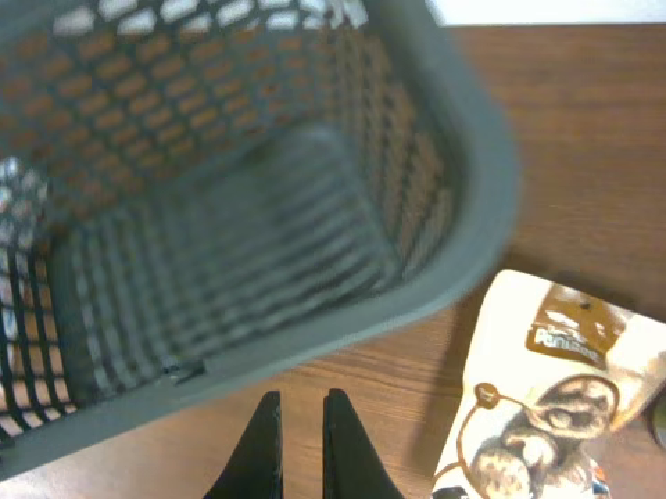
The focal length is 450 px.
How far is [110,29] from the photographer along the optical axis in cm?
32.6

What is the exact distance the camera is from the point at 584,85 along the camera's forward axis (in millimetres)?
495

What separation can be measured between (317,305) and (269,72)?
22.8 cm

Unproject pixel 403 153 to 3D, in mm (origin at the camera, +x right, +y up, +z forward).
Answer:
(45, 63, 294)

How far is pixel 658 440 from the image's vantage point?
38.9 cm

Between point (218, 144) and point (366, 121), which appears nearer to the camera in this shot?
point (366, 121)

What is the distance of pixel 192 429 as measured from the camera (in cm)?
45.4

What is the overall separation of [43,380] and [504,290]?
1.422 ft

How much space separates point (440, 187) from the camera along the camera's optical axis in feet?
0.761

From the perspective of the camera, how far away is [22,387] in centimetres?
39.7

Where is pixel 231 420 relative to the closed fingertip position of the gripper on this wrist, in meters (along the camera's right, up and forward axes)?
(-0.098, -0.139, 0.356)

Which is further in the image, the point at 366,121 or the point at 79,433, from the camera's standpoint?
the point at 366,121

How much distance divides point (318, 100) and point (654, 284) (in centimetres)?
36.6

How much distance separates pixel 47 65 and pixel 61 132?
0.244 feet

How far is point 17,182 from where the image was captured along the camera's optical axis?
1.358 feet

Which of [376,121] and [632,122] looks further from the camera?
[632,122]

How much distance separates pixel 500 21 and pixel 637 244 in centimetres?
29.0

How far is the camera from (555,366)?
39.7 cm

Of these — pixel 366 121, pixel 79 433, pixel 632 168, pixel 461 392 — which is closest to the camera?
pixel 79 433

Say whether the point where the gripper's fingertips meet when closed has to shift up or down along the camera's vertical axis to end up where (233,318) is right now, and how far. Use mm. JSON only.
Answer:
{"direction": "down", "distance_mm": 34}

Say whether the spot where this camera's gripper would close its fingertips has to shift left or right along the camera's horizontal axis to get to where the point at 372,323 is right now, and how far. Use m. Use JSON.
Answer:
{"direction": "right", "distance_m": 0.021}

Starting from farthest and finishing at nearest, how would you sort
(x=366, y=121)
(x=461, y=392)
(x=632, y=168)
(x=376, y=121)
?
(x=632, y=168) > (x=461, y=392) > (x=366, y=121) > (x=376, y=121)

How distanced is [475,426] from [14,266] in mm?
467

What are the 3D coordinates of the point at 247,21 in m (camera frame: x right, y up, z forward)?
(-0.071, 0.190, 0.369)

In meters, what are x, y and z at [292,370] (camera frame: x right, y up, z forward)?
(-0.042, -0.123, 0.455)

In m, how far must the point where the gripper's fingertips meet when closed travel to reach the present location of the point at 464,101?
0.159

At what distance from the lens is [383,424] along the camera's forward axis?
16.91 inches
